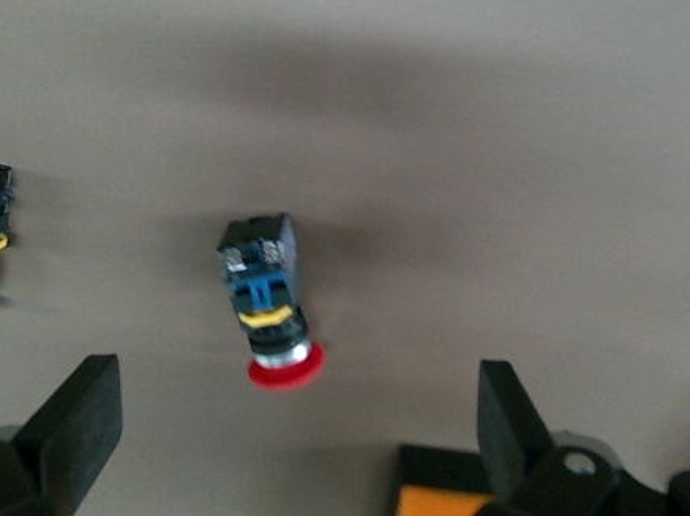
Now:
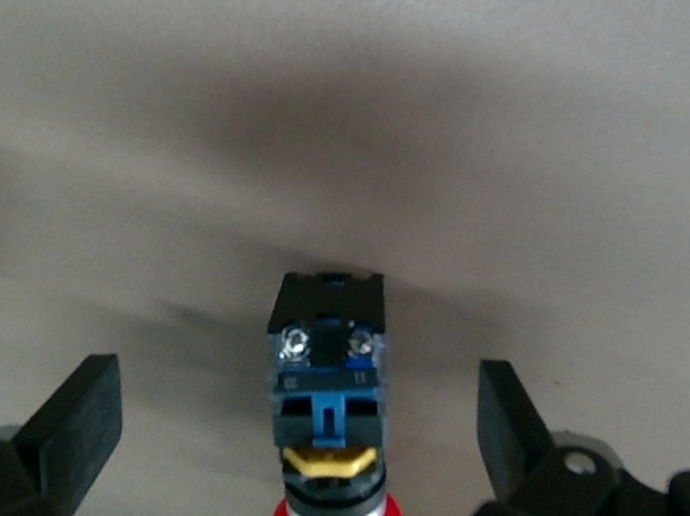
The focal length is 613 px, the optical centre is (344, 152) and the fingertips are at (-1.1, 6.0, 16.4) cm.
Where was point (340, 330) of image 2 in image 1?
[256, 244]
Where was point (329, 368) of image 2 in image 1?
[254, 266]
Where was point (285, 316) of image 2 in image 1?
[227, 241]
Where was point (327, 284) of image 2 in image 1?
[252, 223]
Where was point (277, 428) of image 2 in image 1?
[233, 303]
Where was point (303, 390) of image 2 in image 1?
[243, 280]
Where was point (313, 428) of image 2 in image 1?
[252, 300]
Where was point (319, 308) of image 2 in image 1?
[246, 235]
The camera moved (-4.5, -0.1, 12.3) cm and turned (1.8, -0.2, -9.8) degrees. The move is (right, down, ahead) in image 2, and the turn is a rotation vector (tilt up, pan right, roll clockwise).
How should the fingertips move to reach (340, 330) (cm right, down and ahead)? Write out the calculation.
Same point in image 1: (256, 244)
Lens distortion: small
Corrected for the turn = (256, 244) rotated by (-1.8, 0.2, 9.8) degrees = (242, 247)
Disparity in x = 242 − 340 = -98 px
Pixels from centre = 242 − 344 = -102 px
Depth = (focal length × move right − pixels from centre × move ahead) ÷ disparity = (613 × (-4.5) − (-102) × 12.3) ÷ (-98) = (-2758.5 − (-1254.6)) ÷ (-98) = -1503.9 ÷ (-98) = 15.3 cm
Right of the camera = (x − centre x) × depth ÷ focal length = (340 − 344) × 15.3 ÷ 613 = -0.1 cm
Down from the camera = (y − centre y) × depth ÷ focal length = (330 − 152) × 15.3 ÷ 613 = 4.4 cm
From the fingertips = (right, down, depth) − fingertips = (-0.1, 4.4, 15.3) − (-1.1, 6.0, 16.4) = (1.0, -1.6, -1.1) cm
Between the fingers? maybe
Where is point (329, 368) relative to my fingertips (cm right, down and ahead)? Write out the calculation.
Same point in image 1: (254, 266)
Lens distortion: small
Corrected for the turn = (254, 266) rotated by (-1.8, 0.2, 9.8) degrees = (236, 269)
Disparity in y = 269 − 368 = -99 px
Pixels from centre = 269 − 152 = 117 px
Depth = (focal length × move down − pixels from centre × move ahead) ÷ disparity = (613 × (-0.1) − 117 × 12.3) ÷ (-99) = (-61.3 − 1439.1) ÷ (-99) = -1500.4 ÷ (-99) = 15.2 cm
Right of the camera = (x − centre x) × depth ÷ focal length = (329 − 344) × 15.2 ÷ 613 = -0.4 cm
Down from the camera = (y − centre y) × depth ÷ focal length = (368 − 152) × 15.2 ÷ 613 = 5.4 cm
From the fingertips = (right, down, depth) − fingertips = (-0.4, 5.4, 15.2) − (-1.1, 6.0, 16.4) = (0.7, -0.6, -1.2) cm
Between the fingers? yes
